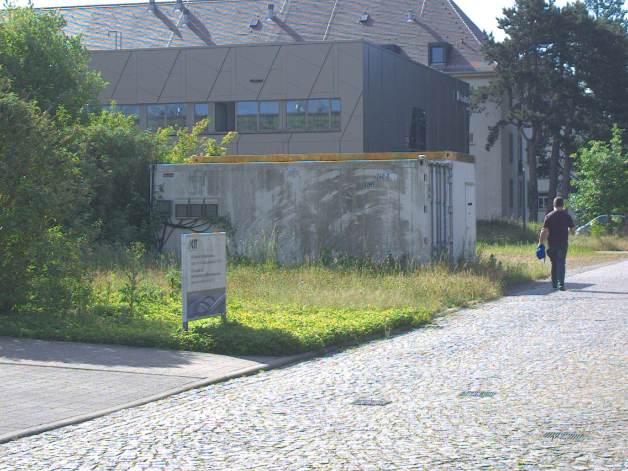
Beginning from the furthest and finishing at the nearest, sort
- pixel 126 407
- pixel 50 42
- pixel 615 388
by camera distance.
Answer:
pixel 50 42 → pixel 615 388 → pixel 126 407

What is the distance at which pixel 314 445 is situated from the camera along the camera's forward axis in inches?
398

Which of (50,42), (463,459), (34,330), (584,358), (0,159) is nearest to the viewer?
(463,459)

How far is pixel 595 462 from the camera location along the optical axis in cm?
942

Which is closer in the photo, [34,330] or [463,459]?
[463,459]

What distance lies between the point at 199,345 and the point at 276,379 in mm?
2703

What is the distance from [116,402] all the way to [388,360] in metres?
4.59

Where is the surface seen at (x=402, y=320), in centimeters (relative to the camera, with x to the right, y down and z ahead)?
(119, 113, 2101)

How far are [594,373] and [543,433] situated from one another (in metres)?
4.41

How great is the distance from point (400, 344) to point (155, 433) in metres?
8.25

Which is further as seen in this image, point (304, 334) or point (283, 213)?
point (283, 213)

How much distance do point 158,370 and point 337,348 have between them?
3400 mm

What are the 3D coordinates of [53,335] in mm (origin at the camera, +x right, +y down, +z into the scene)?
(-2904, 1107, 17448)

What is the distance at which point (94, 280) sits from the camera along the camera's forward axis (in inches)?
881

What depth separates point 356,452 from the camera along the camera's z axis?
32.1ft

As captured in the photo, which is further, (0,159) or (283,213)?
(283,213)

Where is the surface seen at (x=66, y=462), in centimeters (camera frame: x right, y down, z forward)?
(-148, 135, 941)

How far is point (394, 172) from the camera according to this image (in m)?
31.8

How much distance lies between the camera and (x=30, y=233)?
795 inches

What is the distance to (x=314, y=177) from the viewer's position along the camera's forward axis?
3230cm

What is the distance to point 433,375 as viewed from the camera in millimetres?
14801

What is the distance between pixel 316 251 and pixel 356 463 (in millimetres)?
23106

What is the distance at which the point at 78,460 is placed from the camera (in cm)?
954
